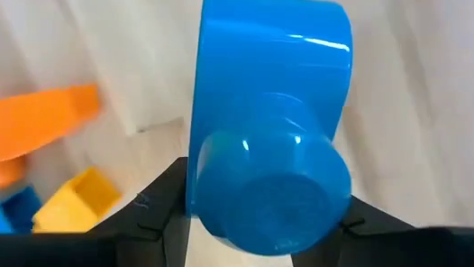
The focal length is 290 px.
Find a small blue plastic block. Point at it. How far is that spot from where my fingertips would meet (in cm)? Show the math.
Where the fingertips would meet: at (239, 172), depth ≈ 10.9 cm
Small blue plastic block: at (269, 179), depth ≈ 4.8 cm
Forward = object depth − fingertip depth = 4.8 − 10.9 = -6.1 cm
Right of the fingertips ≈ -0.1 cm
Down from the fingertips ≈ -0.9 cm
Straight-line distance = √(forward² + right² + down²) = √((-6.1)² + (-0.1)² + (-0.9)²) = 6.2 cm
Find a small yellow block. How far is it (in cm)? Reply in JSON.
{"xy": [87, 196], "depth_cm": 19.0}
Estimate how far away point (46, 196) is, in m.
0.224
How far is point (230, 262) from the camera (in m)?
0.210
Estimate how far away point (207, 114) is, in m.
0.063
